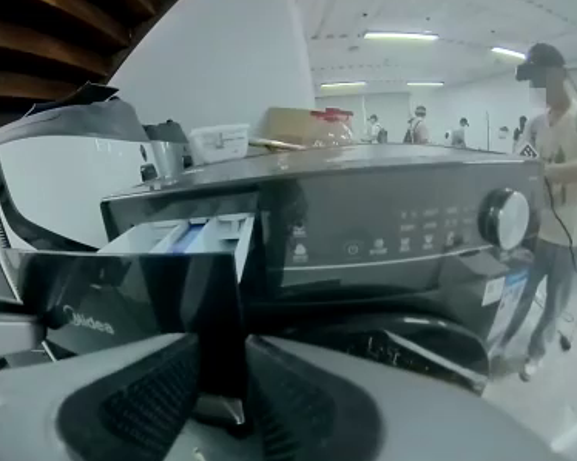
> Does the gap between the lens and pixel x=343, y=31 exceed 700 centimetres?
No
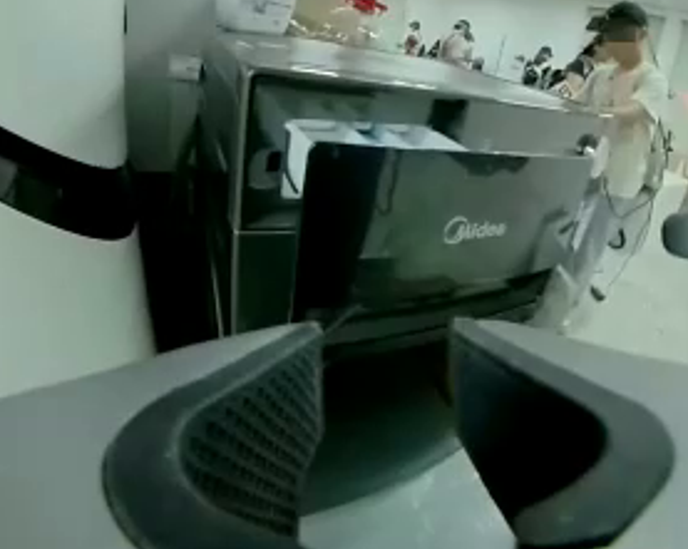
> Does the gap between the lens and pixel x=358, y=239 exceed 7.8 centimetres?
Yes
